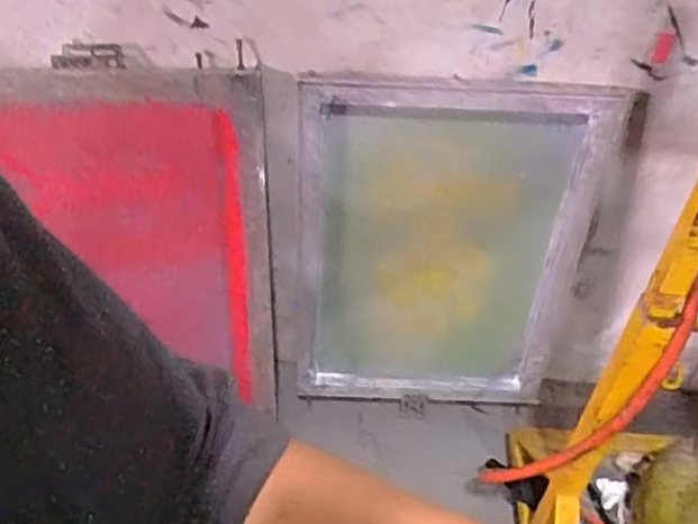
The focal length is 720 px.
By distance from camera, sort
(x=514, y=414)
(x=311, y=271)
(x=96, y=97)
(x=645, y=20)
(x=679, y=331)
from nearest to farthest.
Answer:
1. (x=679, y=331)
2. (x=645, y=20)
3. (x=96, y=97)
4. (x=311, y=271)
5. (x=514, y=414)

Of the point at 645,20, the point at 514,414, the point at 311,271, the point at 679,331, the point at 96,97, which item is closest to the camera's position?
the point at 679,331

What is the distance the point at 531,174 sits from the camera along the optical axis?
41.95 inches

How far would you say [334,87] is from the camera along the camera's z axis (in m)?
0.98

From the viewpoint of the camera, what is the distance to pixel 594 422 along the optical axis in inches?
34.81

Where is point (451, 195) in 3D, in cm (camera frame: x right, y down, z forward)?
(15.9, -10.4, 111.4)

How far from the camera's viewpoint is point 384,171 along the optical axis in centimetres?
109.1

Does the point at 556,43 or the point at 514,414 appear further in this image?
the point at 514,414

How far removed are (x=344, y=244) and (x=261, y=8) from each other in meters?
0.40

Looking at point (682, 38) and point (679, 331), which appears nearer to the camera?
point (679, 331)

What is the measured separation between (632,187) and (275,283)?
0.60 meters

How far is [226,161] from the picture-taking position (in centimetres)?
108.5

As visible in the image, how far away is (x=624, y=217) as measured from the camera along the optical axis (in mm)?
1168

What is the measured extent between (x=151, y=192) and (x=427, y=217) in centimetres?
43.3

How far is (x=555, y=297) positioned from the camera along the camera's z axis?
1.28 m

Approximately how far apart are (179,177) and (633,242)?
2.477ft

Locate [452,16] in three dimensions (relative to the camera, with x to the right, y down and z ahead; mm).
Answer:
(140, -333, 971)

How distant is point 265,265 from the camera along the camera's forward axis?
3.863 feet

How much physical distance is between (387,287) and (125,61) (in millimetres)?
551

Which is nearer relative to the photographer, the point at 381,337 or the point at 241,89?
the point at 241,89

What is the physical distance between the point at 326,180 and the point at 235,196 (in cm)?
14.4

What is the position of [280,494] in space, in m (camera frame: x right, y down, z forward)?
(-0.027, 0.093, 0.286)

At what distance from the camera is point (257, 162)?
109.1 centimetres
